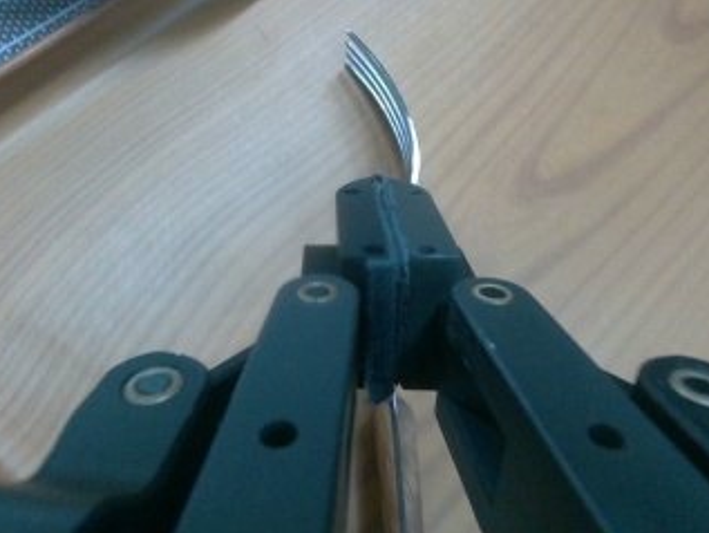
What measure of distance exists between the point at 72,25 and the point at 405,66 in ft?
0.318

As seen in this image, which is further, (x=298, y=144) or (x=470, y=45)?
(x=470, y=45)

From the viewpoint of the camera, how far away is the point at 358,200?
0.338 feet

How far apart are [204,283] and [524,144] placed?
0.371 feet

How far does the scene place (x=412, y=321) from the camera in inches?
3.41

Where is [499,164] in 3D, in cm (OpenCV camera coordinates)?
(4.8, -3.4, 16.1)

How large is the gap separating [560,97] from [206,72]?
0.119 metres

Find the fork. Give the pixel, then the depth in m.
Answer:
(385,92), 0.154 m

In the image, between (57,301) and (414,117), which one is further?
(414,117)

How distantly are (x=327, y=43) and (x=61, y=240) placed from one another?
0.097 m

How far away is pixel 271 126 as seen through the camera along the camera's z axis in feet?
0.472

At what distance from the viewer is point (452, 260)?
85 mm

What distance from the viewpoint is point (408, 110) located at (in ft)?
0.509

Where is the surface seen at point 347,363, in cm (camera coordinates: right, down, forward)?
(-0.1, 1.3, 6.5)

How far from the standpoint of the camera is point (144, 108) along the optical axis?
0.443 feet

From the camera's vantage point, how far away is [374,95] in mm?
153

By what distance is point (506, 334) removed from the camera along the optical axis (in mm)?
72

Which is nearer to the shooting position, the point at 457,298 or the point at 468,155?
the point at 457,298
